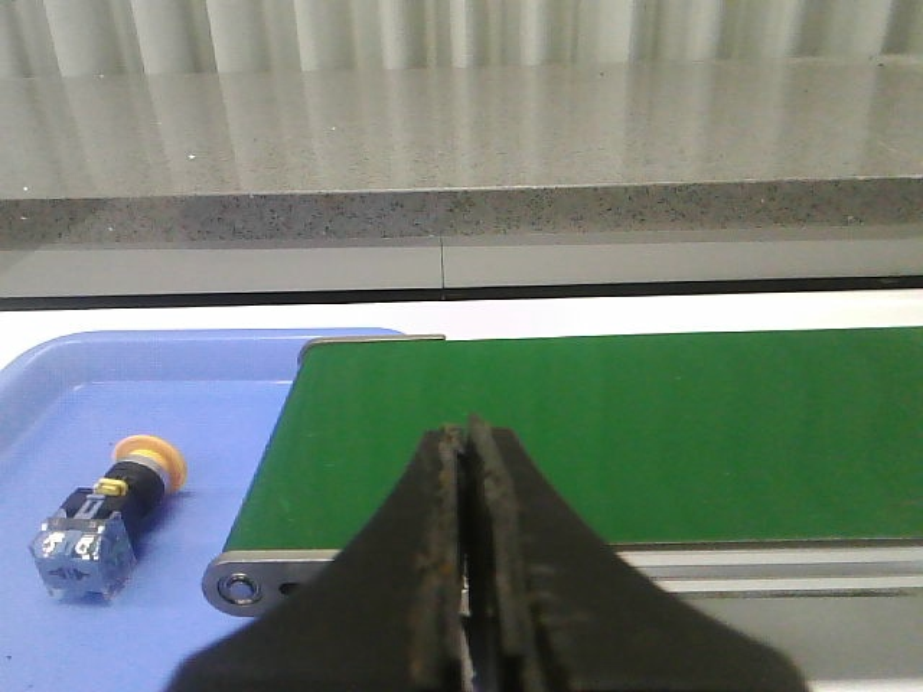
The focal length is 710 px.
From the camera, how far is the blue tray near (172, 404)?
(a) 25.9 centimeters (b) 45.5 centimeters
(b) 45.5 centimeters
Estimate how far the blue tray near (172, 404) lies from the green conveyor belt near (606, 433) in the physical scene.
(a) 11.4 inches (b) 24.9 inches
(a) 11.4 inches
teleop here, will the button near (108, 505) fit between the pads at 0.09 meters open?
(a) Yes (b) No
(a) Yes
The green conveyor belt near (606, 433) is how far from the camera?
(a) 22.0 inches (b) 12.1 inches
(b) 12.1 inches
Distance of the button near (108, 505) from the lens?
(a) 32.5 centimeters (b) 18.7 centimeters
(a) 32.5 centimeters
